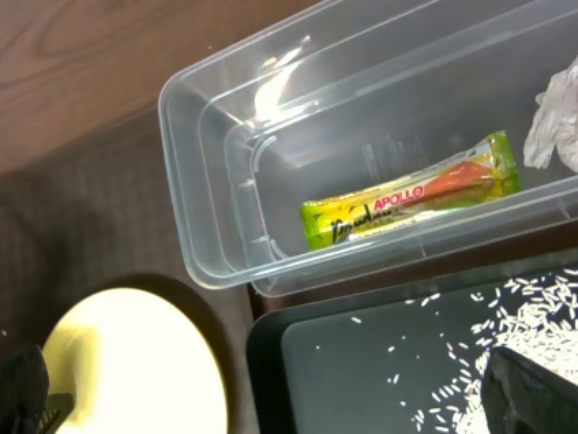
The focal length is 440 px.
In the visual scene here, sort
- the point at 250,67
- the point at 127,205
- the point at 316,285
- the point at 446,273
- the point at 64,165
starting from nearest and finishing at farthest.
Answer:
the point at 250,67
the point at 446,273
the point at 316,285
the point at 127,205
the point at 64,165

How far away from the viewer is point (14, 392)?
7.7 centimetres

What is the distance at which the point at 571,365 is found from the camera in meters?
0.259

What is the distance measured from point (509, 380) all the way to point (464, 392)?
0.206m

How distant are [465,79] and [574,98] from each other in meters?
0.066

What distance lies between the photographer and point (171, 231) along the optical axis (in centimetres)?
36.2

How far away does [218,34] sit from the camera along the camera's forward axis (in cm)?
38.4

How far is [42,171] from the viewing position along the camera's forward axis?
0.421 m

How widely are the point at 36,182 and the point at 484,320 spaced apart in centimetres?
41.0

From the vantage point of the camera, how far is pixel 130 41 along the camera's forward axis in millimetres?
417

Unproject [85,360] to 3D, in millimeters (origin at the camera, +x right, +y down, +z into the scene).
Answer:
(-175, 123, 365)

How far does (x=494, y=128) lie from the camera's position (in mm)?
294

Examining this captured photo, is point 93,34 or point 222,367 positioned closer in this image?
point 222,367

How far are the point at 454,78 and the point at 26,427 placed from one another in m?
0.310

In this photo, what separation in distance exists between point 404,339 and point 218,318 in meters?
0.135

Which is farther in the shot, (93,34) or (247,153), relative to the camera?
(93,34)

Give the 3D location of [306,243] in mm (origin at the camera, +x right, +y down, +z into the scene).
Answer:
(12, 19, 322)

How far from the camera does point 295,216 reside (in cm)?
32.9

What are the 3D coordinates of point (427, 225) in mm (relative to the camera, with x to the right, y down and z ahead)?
(70, 5, 231)

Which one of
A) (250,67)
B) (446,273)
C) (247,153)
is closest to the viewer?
(250,67)

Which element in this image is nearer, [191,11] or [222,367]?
[222,367]

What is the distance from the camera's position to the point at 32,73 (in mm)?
457

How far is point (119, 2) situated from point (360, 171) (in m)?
0.307
